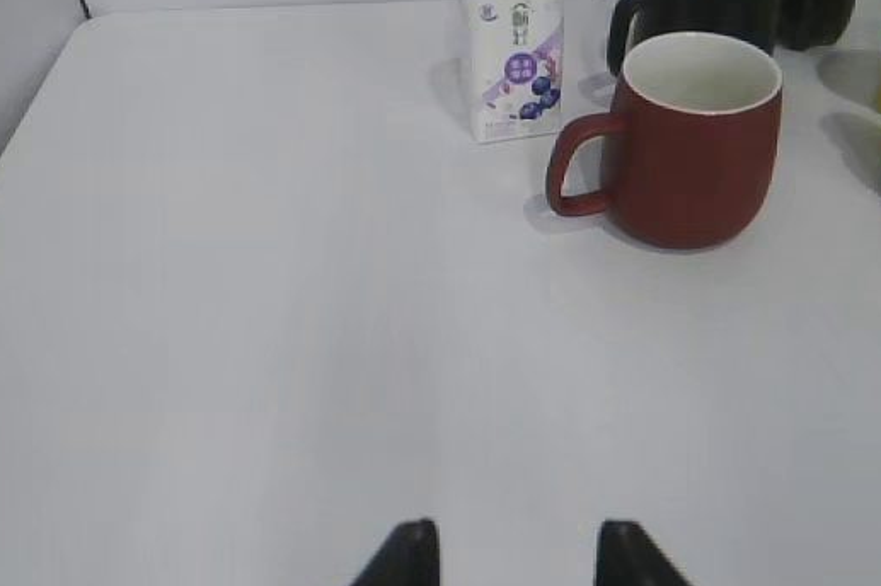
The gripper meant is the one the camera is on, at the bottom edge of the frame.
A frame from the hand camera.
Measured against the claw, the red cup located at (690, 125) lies right.
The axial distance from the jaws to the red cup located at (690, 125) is 30.1 centimeters.
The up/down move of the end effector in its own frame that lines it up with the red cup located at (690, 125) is 3.3 centimeters up.
